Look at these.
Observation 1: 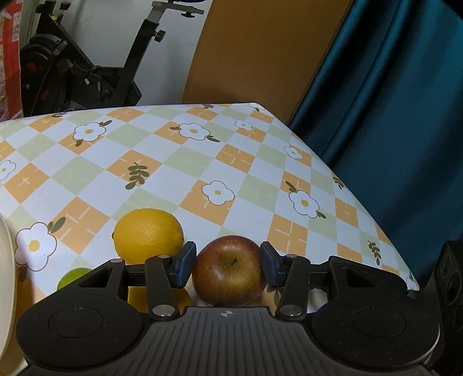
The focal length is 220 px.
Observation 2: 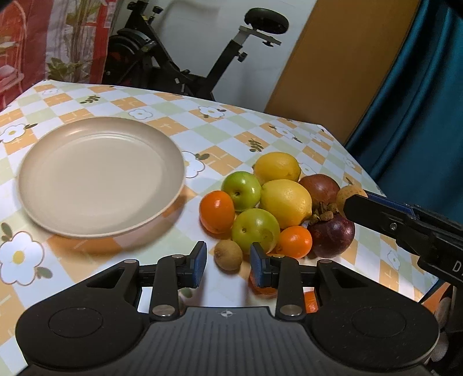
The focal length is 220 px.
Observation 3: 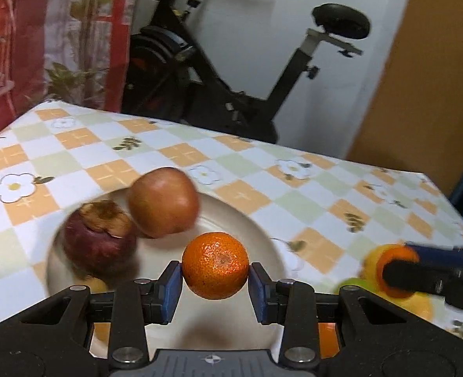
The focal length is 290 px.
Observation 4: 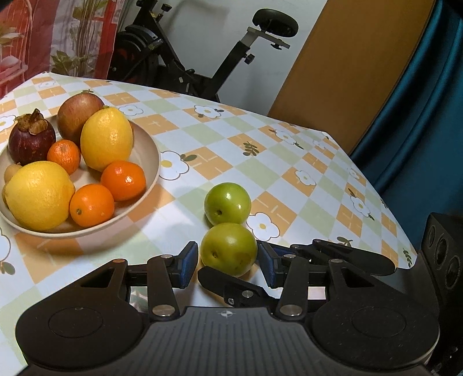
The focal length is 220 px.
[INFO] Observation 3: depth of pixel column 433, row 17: 468 millimetres
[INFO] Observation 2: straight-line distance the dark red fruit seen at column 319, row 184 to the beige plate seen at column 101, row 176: 260 millimetres
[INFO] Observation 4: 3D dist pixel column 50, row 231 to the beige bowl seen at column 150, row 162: 129 millimetres
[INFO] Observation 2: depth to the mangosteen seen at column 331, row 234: 209 millimetres
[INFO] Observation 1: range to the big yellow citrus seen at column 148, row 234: 154 millimetres
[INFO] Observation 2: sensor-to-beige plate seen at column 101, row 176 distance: 210 millimetres
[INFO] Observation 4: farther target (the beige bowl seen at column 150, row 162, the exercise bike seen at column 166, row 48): The exercise bike
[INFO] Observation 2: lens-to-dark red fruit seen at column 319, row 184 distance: 256 millimetres
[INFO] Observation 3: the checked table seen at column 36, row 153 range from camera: 325 millimetres
